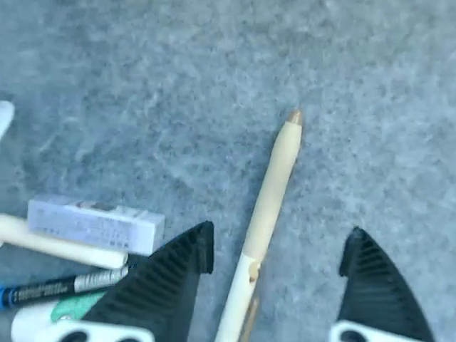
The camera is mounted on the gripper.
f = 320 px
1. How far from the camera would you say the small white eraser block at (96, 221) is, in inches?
Approx. 5.9 inches
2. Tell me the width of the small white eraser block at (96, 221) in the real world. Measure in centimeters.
Approx. 2.0 centimeters
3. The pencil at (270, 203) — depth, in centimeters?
Approx. 14.9 centimeters
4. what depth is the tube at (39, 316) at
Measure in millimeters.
Approx. 159 millimeters
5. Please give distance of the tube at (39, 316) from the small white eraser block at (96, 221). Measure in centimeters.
Approx. 5.9 centimeters
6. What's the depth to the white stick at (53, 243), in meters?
Approx. 0.154 meters
